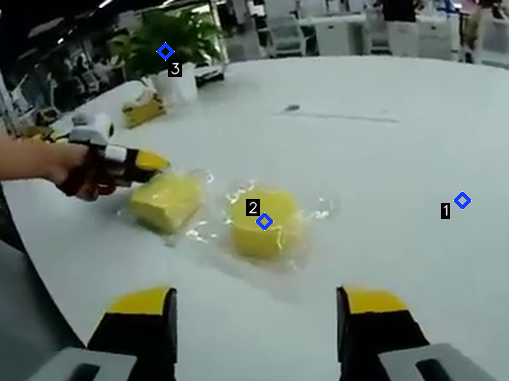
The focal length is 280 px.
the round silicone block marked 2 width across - 0.075 m
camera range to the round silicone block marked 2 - 0.277 m
